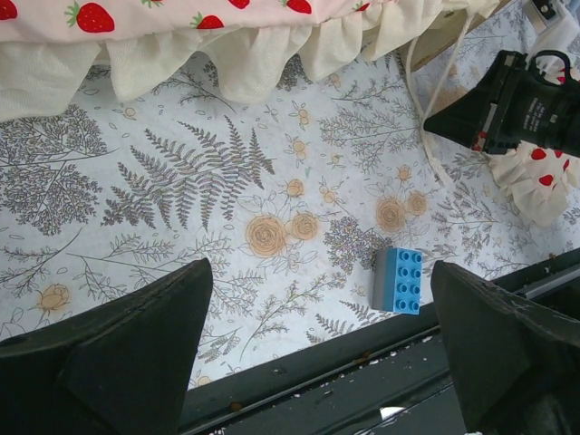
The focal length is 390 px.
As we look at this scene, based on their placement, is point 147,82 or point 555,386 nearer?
point 555,386

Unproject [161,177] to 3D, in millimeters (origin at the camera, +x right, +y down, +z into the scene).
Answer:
(-110, -35, 349)

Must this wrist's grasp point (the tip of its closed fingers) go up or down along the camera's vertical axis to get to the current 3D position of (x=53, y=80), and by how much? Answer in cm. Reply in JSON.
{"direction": "up", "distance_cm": 10.2}

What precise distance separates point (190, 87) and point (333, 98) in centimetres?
15.0

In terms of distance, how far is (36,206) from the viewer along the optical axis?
31.4 centimetres

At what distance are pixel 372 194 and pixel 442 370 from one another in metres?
0.216

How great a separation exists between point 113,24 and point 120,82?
5.9 cm

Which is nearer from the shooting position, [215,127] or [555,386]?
[555,386]

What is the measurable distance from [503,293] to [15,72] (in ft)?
0.894

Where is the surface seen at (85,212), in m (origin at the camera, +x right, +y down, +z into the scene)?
(-0.161, -0.004, 0.325)

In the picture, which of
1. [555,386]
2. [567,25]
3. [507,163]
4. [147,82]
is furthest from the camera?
[507,163]

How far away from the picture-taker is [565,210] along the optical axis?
0.546 meters

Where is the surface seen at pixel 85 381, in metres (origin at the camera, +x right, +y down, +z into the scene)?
(-0.038, 0.031, 0.076)

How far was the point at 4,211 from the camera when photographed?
12.07 inches

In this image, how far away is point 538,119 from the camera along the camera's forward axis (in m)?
0.345

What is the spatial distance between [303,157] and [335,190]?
4.9 cm

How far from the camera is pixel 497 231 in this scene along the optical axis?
0.487 meters

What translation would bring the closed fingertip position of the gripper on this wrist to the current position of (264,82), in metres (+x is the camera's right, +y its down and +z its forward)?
(-0.032, -0.124, 0.154)

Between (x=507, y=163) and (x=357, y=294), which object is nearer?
(x=357, y=294)

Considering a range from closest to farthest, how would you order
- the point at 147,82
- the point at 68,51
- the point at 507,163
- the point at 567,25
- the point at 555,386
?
the point at 555,386 → the point at 68,51 → the point at 147,82 → the point at 567,25 → the point at 507,163

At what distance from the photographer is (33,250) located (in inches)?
12.16

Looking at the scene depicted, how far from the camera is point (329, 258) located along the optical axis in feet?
1.295

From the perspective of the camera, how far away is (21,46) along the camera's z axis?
224 mm

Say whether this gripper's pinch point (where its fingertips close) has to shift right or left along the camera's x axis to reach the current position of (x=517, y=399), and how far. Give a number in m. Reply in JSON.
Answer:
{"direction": "right", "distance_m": 0.037}

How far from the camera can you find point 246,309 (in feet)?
1.176

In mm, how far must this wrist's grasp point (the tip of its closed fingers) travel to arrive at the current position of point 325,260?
247
